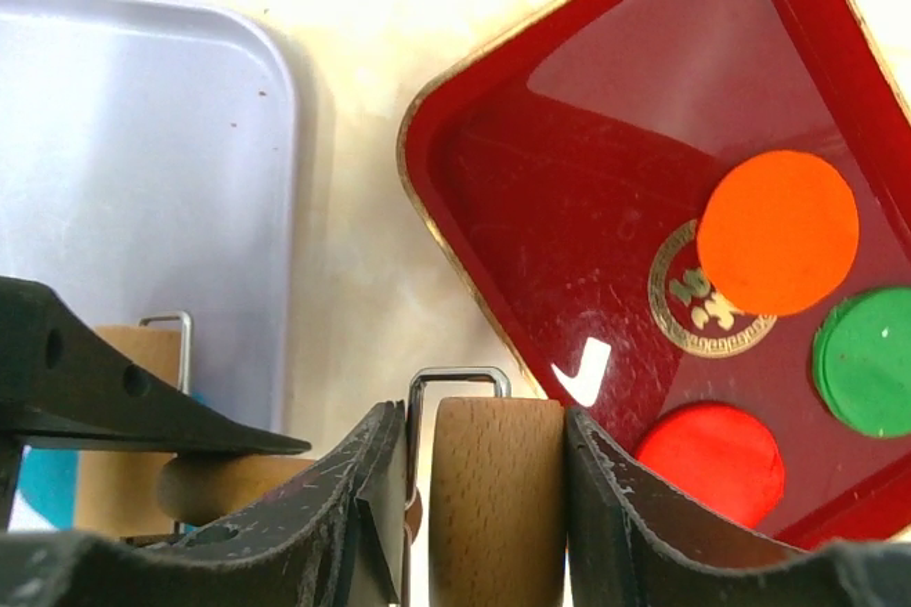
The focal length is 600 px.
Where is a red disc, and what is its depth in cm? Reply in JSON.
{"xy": [709, 461], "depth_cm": 23.8}
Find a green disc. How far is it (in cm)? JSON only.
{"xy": [895, 360], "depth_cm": 23.6}
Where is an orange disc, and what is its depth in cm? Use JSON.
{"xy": [776, 230], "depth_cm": 23.0}
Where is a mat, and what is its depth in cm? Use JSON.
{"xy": [109, 166], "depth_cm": 22.2}
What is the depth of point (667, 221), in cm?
23.3
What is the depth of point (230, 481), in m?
0.17
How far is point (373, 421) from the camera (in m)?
0.13
